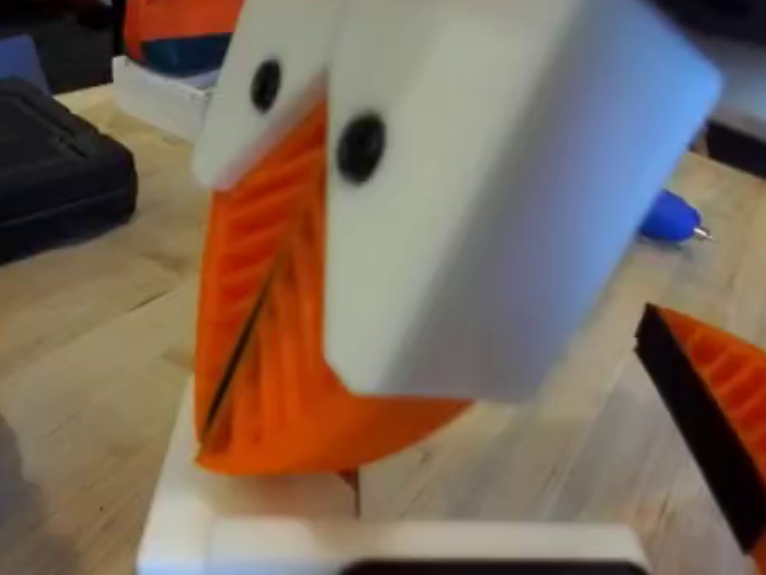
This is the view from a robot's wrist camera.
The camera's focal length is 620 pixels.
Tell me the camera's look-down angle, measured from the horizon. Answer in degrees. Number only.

36

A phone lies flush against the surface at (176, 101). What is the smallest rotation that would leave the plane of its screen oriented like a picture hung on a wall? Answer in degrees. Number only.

1

